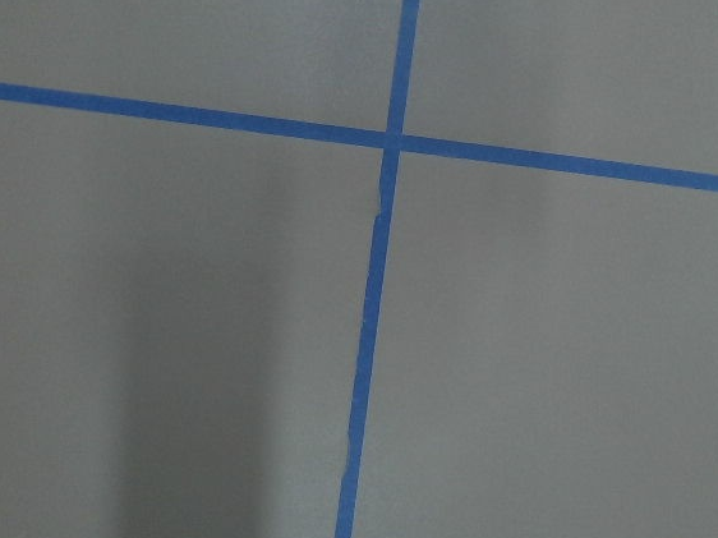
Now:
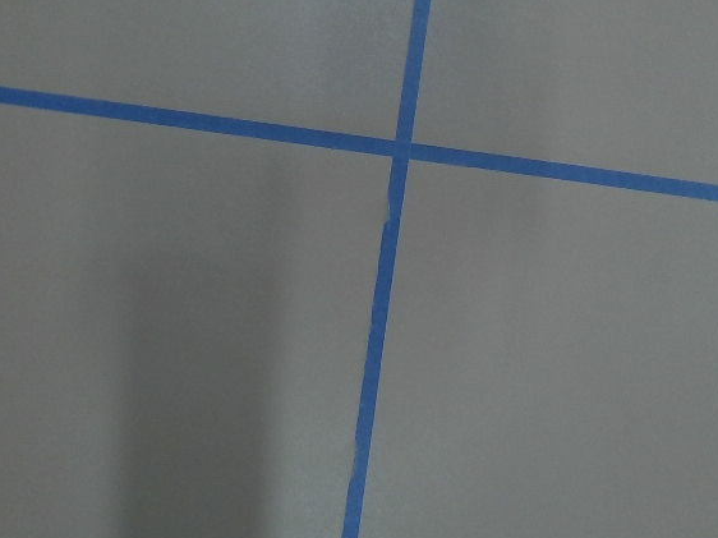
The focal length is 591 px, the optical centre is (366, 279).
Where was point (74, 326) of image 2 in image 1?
[64, 322]
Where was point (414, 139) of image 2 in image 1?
[405, 131]
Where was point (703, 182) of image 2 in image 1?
[700, 171]
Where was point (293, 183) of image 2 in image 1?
[283, 176]
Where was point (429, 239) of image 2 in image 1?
[422, 232]
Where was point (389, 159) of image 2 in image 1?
[379, 151]
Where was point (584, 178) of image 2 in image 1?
[578, 168]
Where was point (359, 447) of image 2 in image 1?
[352, 443]
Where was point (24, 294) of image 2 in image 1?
[14, 290]
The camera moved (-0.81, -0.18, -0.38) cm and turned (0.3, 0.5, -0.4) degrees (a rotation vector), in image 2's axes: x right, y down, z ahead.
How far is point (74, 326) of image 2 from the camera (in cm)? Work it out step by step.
In image 1: (64, 322)
Lens distortion: small
Corrected for the turn = (64, 322) rotated by (-0.3, -0.5, 0.4) degrees = (57, 323)
Disparity in x = 57 - 74 = -17 px
Pixels from centre = 57 - 366 = -309 px
Depth = (focal length * move right - pixels from centre * move ahead) / disparity = (591 * (-0.81) - (-309) * (-0.38)) / (-17) = (-478.71 - 117.42) / (-17) = -596.13 / (-17) = 35.1 cm
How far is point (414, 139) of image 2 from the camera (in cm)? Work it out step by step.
In image 1: (405, 131)
Lens distortion: small
Corrected for the turn = (405, 131) rotated by (-0.3, -0.5, 0.4) degrees = (401, 135)
Disparity in x = 401 - 414 = -13 px
Pixels from centre = 401 - 366 = 35 px
Depth = (focal length * move right - pixels from centre * move ahead) / disparity = (591 * (-0.81) - 35 * (-0.38)) / (-13) = (-478.71 - (-13.3)) / (-13) = -465.41 / (-13) = 35.8 cm
